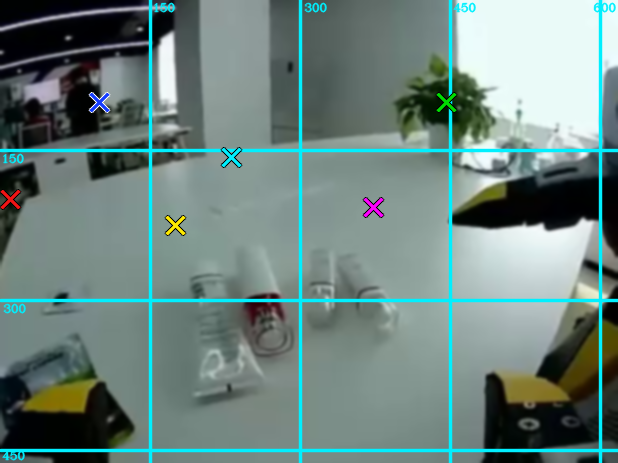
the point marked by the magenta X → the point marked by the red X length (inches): 144.1
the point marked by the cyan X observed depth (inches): 44.3
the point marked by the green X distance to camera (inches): 40.9
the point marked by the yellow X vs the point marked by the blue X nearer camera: point marked by the yellow X
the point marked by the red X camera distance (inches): 97.5
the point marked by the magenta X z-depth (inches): 25.7
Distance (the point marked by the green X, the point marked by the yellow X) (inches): 37.4
